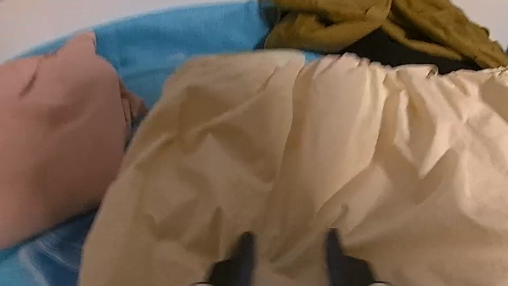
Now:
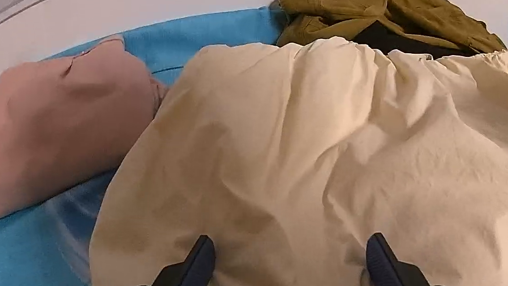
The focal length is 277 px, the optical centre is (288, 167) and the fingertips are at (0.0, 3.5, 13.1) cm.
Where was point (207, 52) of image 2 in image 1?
[199, 64]
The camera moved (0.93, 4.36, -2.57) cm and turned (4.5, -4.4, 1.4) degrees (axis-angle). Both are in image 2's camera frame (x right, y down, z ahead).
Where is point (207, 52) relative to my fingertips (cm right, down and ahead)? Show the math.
Match in image 1: (199, 64)
Lens distortion: too large to triangulate
Depth ≈ 19.3 cm
Right of the camera ≈ -6.2 cm
Down from the camera ≈ -8.8 cm
From the fingertips = (right, down, depth) - fingertips = (-6.2, -8.8, 19.3) - (0.0, 3.5, 13.1) = (-6.2, -12.3, 6.2) cm
Between the fingers? no
